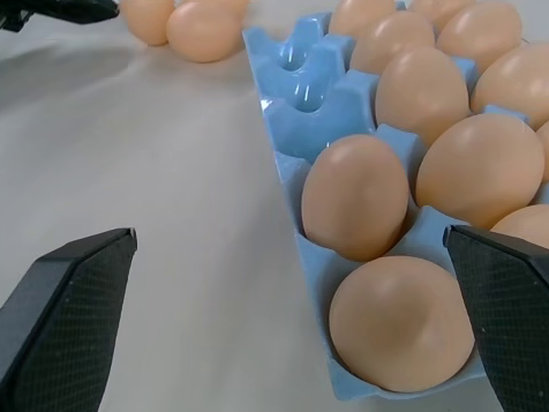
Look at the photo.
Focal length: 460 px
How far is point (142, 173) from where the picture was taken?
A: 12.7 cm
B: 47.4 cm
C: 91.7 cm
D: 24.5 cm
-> D: 24.5 cm
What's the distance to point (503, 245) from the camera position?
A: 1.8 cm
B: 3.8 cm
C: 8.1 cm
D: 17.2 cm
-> C: 8.1 cm
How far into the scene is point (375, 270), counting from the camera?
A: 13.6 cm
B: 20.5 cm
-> A: 13.6 cm
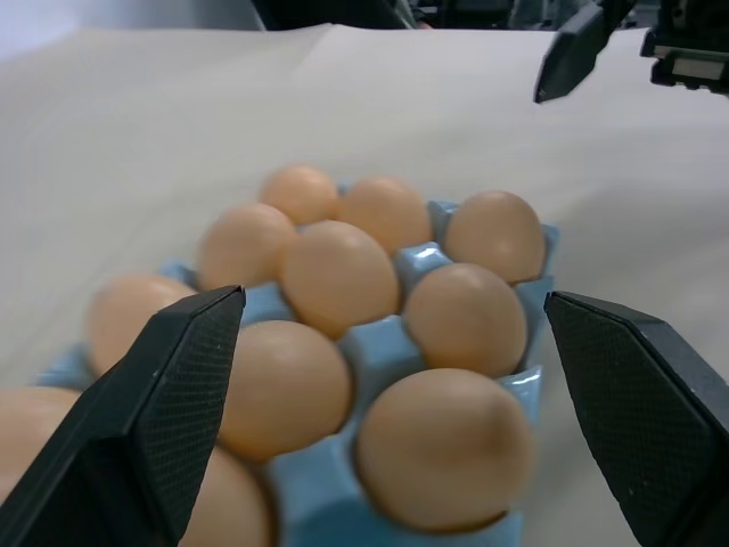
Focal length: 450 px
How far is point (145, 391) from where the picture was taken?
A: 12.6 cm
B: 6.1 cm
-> B: 6.1 cm
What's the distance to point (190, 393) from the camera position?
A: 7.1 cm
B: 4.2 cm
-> A: 7.1 cm
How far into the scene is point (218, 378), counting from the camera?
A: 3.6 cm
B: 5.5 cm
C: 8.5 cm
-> C: 8.5 cm
